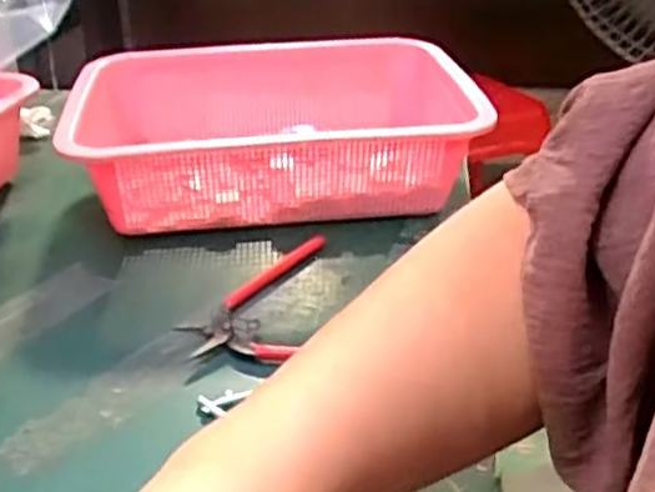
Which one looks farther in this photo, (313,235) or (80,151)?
(313,235)

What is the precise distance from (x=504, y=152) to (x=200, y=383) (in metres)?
1.240

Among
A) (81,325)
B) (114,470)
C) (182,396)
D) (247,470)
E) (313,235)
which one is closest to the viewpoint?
(247,470)

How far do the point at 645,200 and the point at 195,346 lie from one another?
269 mm

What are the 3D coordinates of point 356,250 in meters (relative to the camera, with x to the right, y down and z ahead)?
(0.020, 0.003, 0.562)

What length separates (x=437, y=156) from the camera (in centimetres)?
56.2

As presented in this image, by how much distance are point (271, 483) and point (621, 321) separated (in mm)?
121

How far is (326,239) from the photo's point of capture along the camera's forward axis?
0.565 metres

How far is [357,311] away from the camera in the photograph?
0.987ft

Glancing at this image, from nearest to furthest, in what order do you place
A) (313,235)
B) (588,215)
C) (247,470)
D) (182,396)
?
(247,470) < (588,215) < (182,396) < (313,235)

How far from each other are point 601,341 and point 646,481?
85mm

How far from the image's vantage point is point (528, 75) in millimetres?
1998

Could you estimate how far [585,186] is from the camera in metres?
0.281

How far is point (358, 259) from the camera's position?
1.811 feet

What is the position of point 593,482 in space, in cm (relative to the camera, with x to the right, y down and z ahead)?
(10.0, 8.9, 31.0)

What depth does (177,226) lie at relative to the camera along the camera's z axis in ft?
1.856

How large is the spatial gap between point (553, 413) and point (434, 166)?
0.962 ft

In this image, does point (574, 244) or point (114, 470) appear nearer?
point (574, 244)

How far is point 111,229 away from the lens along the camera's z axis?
22.39 inches

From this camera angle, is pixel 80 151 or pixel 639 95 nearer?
pixel 639 95

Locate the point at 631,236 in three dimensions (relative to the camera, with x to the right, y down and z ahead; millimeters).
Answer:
(102, -3, 276)

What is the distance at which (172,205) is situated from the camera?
1.945 ft

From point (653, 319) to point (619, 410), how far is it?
0.040m
